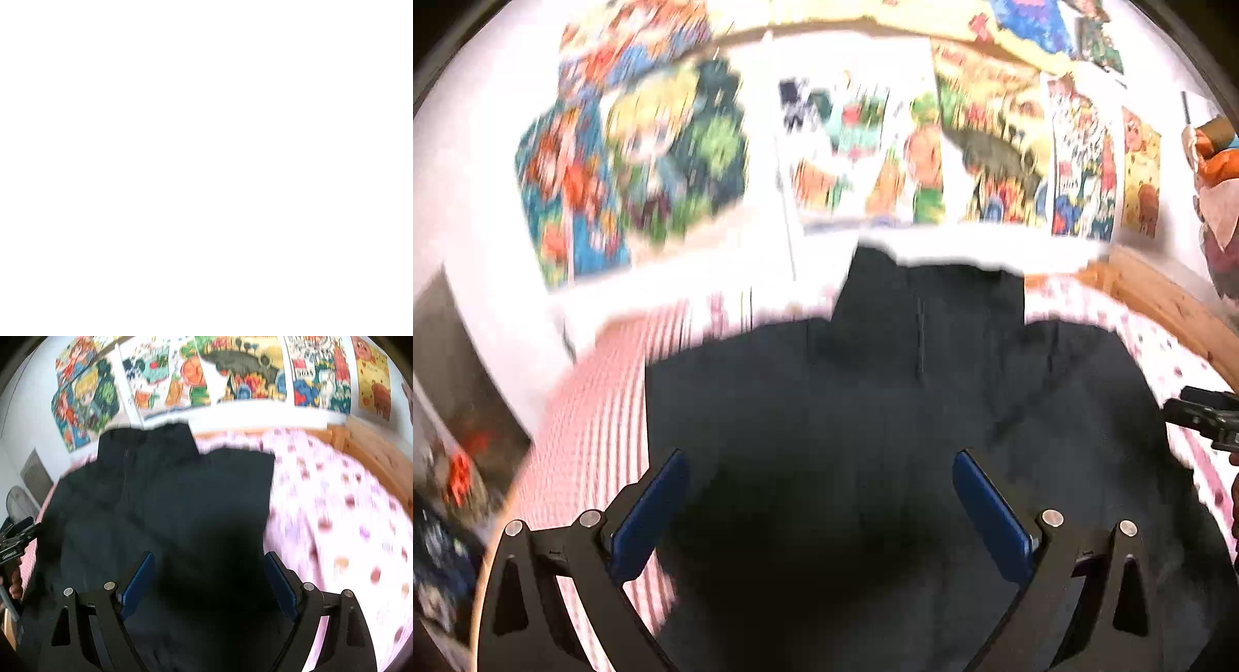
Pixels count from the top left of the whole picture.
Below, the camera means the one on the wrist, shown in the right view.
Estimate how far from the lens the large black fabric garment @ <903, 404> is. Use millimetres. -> Looks like 238 millimetres.
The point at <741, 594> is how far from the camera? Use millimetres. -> About 130 millimetres.
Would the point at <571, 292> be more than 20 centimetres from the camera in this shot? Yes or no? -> yes
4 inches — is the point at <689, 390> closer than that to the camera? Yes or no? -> no
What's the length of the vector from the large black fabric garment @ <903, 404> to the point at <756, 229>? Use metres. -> Looks like 0.386 metres.
